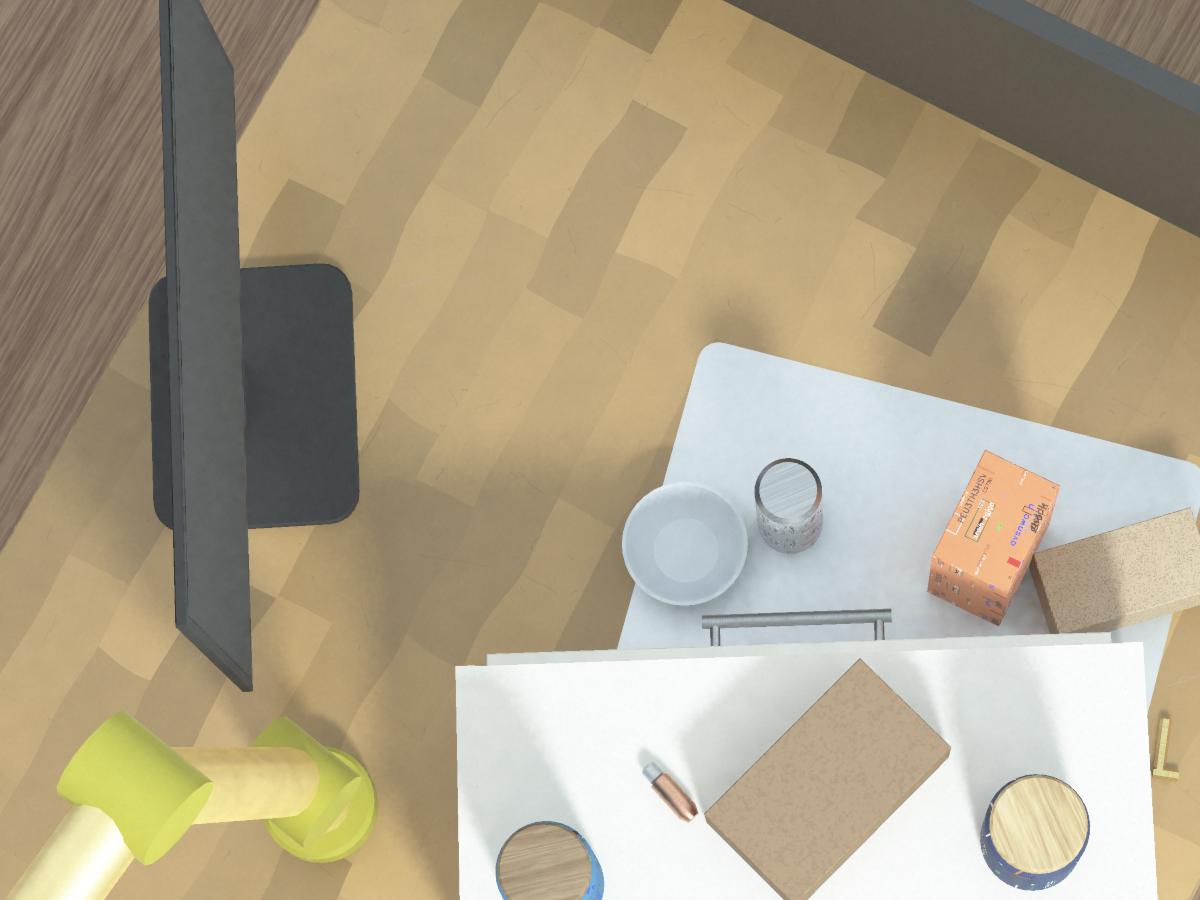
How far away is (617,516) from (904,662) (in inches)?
12.63

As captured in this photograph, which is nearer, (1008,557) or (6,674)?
(1008,557)

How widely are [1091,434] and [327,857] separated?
70.7 cm

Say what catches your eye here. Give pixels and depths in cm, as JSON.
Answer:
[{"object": "jar", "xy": [1034, 832], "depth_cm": 277.3}, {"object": "bowl", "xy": [684, 543], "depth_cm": 311.8}]

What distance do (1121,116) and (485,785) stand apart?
2.334 ft

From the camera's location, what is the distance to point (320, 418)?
10.342 feet

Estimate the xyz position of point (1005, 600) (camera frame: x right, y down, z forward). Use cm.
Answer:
(31.4, 11.7, 296.9)

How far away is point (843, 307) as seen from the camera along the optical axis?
3155mm

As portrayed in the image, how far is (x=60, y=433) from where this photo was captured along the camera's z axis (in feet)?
13.541

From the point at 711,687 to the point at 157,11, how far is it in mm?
1564

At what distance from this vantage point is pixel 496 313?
10.407 ft

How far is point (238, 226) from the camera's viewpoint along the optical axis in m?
3.109

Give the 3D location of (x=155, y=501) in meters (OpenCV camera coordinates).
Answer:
(-0.365, 0.042, 3.146)

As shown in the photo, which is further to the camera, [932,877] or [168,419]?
[168,419]

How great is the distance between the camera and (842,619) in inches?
118.55

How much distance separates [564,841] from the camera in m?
2.783

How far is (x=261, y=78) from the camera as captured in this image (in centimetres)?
419.7
